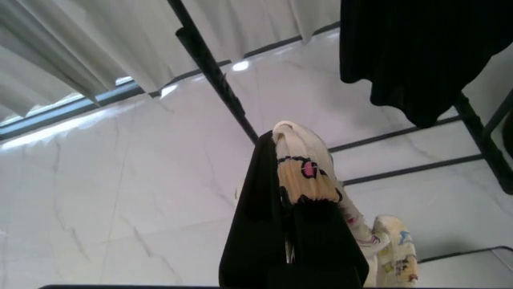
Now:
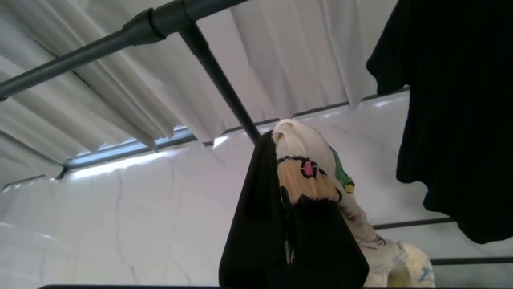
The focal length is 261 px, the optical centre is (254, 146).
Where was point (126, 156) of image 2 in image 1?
[63, 119]
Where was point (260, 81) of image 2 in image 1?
[204, 12]
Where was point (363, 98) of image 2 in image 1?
[315, 31]
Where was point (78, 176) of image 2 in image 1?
[8, 148]
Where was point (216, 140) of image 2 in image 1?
[163, 89]
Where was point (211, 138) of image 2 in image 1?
[157, 87]
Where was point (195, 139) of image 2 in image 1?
[142, 91]
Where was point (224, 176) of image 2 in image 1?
[173, 125]
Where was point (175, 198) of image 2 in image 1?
[120, 154]
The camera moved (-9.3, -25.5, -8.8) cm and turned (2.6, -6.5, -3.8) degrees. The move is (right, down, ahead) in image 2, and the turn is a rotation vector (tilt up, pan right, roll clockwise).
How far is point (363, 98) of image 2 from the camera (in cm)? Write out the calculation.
Match in image 1: (315, 31)
Lens distortion: small
Without the rotation = (315, 31) rotated by (-2.6, 6.5, 3.8) degrees = (353, 46)
Shift in y = 46 - 98 = -52 px
Pixels from centre = 46 - 146 = -100 px
Depth = (focal length * move down - pixels from centre * move ahead) / shift = (261 * (-25.5) - (-100) * (-8.8)) / (-52) = (-6655.5 - 880) / (-52) = -7535.5 / (-52) = 144.9 cm
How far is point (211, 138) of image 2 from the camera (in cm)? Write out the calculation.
Match in image 1: (157, 87)
Lens distortion: small
Without the rotation = (157, 87) rotated by (-2.6, 6.5, 3.8) degrees = (194, 96)
Shift in y = 96 - 138 = -42 px
Pixels from centre = 96 - 146 = -50 px
Depth = (focal length * move down - pixels from centre * move ahead) / shift = (261 * (-25.5) - (-50) * (-8.8)) / (-42) = (-6655.5 - 440) / (-42) = -7095.5 / (-42) = 168.9 cm
